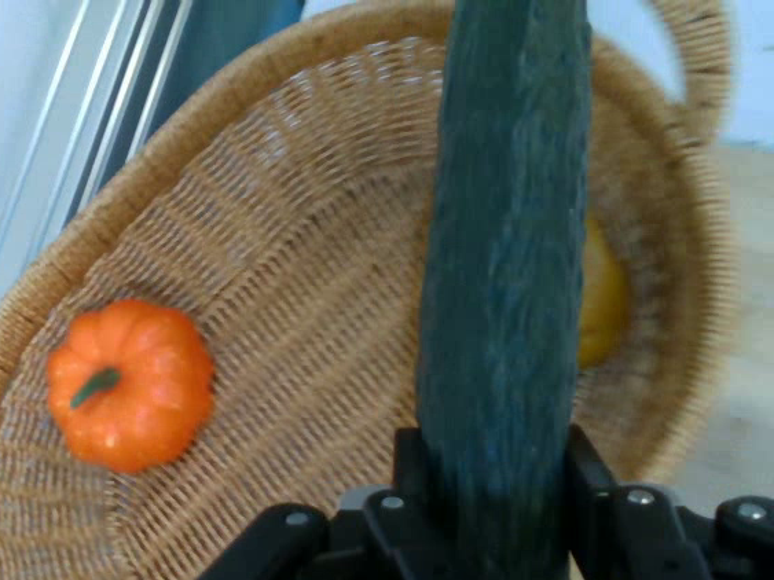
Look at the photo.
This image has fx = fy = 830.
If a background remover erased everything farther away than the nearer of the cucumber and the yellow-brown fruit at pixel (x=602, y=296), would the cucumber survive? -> Yes
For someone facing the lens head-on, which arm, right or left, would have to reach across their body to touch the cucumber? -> Right
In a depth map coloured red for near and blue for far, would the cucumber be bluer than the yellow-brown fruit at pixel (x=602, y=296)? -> No
